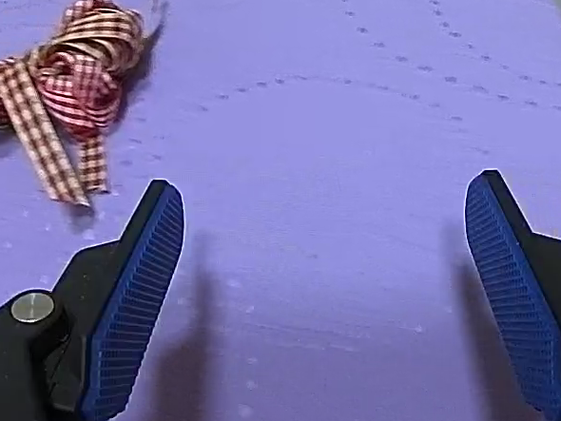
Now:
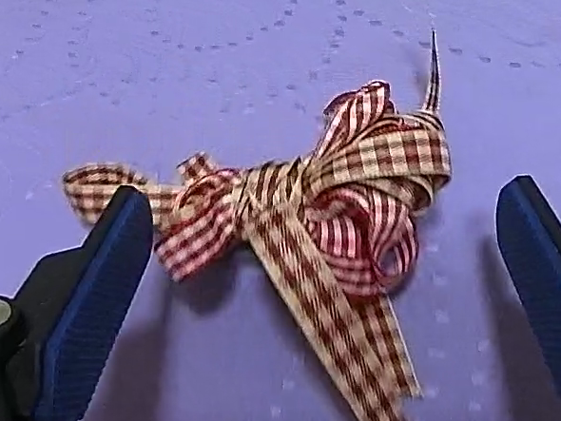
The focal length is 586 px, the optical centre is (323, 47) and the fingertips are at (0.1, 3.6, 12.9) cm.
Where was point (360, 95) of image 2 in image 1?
[83, 5]
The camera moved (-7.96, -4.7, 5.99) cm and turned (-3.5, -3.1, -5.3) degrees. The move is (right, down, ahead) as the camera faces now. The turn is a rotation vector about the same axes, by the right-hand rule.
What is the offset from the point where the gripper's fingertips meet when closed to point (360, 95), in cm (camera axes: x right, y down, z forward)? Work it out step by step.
Same point in image 1: (83, 5)
Lens distortion: too large to triangulate
Depth by eye ~ 13.5 cm
Right of the camera = (x - centre x) * depth / focal length = (360 - 323) * 13.5 / 586 = 0.9 cm
Down from the camera = (y - centre y) * depth / focal length = (95 - 47) * 13.5 / 586 = 1.1 cm
From the fingertips = (right, down, depth) - fingertips = (0.9, 1.1, 13.5) - (0.1, 3.6, 12.9) = (0.8, -2.5, 0.6) cm
Between the fingers? no
